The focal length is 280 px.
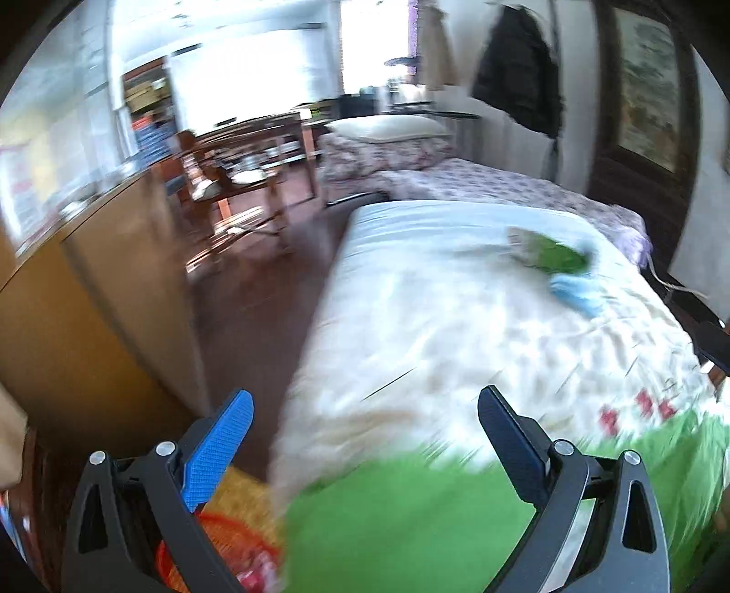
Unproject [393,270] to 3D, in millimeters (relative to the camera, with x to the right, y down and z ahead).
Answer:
(31, -48, 333)

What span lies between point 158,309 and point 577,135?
6.630 ft

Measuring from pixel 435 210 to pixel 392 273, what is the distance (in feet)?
0.673

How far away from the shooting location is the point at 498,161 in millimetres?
1547

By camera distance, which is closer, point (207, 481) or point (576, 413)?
point (207, 481)

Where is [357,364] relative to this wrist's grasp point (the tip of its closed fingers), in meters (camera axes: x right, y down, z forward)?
(-0.008, 0.010, 0.100)

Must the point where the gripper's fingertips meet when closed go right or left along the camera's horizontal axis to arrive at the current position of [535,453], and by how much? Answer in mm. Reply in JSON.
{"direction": "right", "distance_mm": 49}

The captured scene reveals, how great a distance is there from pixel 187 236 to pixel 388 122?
1.726m

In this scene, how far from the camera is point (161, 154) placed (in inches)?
87.44

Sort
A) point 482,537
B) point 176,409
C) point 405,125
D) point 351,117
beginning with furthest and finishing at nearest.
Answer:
point 351,117 > point 405,125 > point 176,409 > point 482,537

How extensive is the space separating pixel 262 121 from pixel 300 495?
211.2cm

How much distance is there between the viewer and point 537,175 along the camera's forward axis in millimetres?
1324

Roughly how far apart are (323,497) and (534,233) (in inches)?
14.08

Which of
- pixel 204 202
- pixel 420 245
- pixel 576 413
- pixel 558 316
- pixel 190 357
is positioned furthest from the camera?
pixel 204 202

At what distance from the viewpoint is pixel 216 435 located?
7.4 centimetres

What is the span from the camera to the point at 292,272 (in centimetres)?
130.0

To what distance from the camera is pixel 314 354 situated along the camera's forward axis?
24.9cm

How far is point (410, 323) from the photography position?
0.866 ft

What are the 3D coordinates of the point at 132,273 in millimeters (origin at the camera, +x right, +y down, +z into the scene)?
(-585, -96, 516)

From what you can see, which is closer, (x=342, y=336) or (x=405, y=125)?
(x=342, y=336)

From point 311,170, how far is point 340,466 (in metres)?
2.236

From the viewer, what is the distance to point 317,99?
2.696 meters

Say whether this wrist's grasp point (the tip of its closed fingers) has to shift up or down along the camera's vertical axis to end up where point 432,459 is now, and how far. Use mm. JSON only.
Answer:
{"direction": "down", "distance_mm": 48}

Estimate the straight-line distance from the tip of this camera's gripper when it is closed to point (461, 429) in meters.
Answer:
0.083

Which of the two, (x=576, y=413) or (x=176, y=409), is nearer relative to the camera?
(x=576, y=413)

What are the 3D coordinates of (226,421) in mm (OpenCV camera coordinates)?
(-48, 38, 82)

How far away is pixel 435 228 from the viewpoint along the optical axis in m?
0.407
